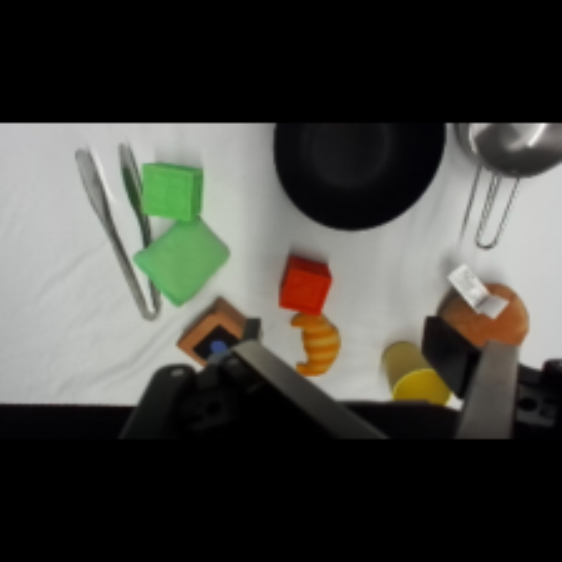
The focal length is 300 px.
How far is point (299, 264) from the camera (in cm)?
40.1
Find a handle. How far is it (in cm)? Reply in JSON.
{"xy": [495, 184], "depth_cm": 38.6}
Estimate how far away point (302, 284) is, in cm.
39.0
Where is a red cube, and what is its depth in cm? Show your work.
Pixel: (304, 289)
Edges: (300, 312), (313, 261)
Size in pixels = √((313 − 300)² + (312 − 261)²) = 53 px
Physical size ≈ 7.1 cm
Depth = focal length × physical size ÷ size in pixels = 300 × 7.1 ÷ 53 = 40.2 cm
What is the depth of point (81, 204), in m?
0.40
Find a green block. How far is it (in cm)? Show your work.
Pixel: (169, 191)
Edges: (173, 166), (173, 217)
Size in pixels = 217 − 166 = 51 px
Physical size ≈ 5.5 cm
Depth = focal length × physical size ÷ size in pixels = 300 × 5.5 ÷ 51 = 32.4 cm
